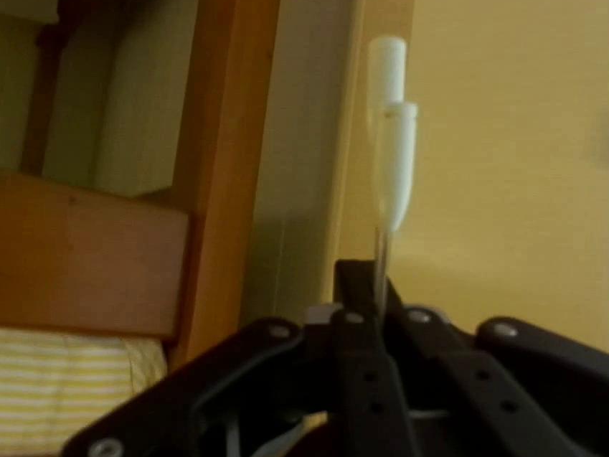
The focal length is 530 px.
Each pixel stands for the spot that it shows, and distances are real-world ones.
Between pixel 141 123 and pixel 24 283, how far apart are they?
80.5 centimetres

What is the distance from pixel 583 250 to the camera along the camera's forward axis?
26.9 centimetres

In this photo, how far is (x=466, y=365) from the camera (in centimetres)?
10.4

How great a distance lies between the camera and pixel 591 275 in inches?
10.41

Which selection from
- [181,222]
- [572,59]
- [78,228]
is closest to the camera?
[572,59]

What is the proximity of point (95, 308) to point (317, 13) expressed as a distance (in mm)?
357

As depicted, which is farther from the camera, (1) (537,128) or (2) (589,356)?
(1) (537,128)

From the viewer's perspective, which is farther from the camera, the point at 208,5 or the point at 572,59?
the point at 208,5

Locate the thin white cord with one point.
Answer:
(381, 262)

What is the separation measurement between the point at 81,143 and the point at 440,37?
3.860ft

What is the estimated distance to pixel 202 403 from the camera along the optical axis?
0.10m

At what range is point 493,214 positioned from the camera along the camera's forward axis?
0.31 m

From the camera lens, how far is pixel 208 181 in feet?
1.27

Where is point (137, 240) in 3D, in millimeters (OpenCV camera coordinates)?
(-117, 9, 360)

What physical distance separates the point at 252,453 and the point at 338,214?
33.5 cm

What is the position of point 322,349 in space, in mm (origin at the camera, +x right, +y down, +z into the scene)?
(4, 28, 124)

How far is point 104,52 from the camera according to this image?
53.19 inches

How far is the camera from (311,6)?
1.765 feet
